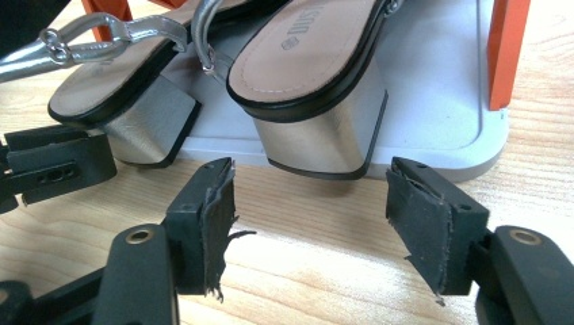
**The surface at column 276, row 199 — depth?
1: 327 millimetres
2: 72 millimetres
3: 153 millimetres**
3: 153 millimetres

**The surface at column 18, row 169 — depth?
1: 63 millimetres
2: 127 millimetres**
2: 127 millimetres

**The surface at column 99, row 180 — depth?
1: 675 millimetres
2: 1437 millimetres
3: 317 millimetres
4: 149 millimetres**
4: 149 millimetres

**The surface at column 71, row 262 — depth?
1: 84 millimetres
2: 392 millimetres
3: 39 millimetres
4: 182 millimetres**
4: 182 millimetres

